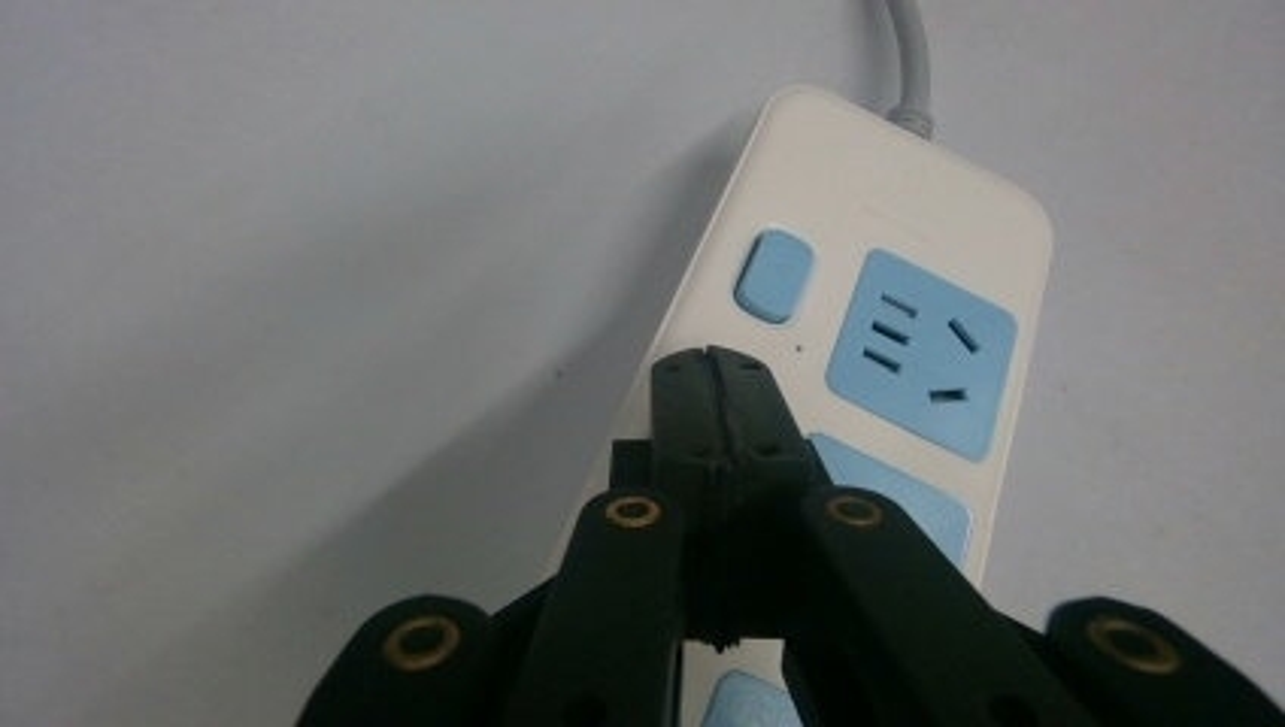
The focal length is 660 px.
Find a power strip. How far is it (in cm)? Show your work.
Pixel: (868, 274)
Endpoints: (695, 256), (1021, 385)
Span in the image = sqrt((1021 - 695)^2 + (385 - 256)^2) = 351 px
Actual span: about 7.0 cm
Depth = focal length * actual span / span in the image = 660 * 7.0 / 351 = 13.2 cm
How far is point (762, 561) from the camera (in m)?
0.078
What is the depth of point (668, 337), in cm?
11.0
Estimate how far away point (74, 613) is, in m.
0.115
